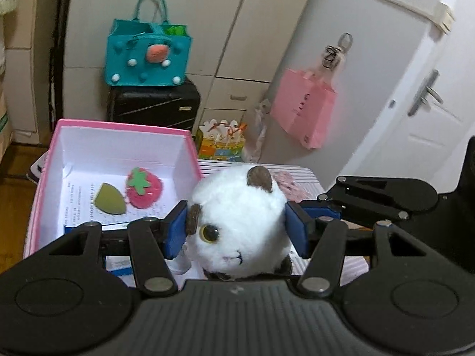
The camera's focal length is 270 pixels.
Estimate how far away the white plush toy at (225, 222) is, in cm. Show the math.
Actual size ≈ 5.2 cm
Opposite edges: (187, 226), (284, 217)
Size in pixels = √((284 - 187)² + (226 - 217)²) = 97 px
Depth = focal length · actual size / size in pixels = 270 · 5.2 / 97 = 14.5 cm
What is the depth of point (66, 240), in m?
0.079
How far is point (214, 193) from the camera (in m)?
0.143
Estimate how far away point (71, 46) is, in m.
0.850
